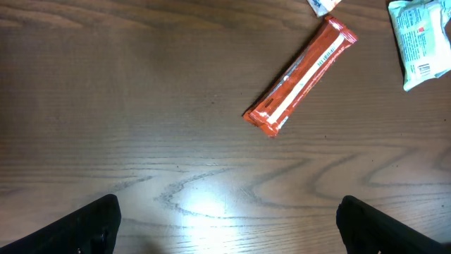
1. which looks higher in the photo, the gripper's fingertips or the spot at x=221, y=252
In the photo, the gripper's fingertips appear higher than the spot at x=221, y=252.
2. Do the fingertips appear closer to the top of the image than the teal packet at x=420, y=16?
No.
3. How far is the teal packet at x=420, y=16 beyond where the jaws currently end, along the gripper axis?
Roughly 29.8 centimetres ahead of the tips.
